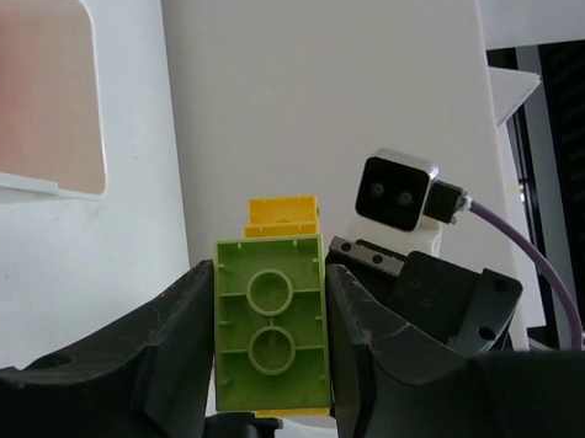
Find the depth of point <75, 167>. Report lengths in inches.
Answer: about 13.1 in
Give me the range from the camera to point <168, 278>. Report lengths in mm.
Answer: about 689 mm
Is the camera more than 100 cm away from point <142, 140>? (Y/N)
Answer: N
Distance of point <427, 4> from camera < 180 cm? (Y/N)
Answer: Y
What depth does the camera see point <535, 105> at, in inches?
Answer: about 120.1 in
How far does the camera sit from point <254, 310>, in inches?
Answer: about 5.3 in
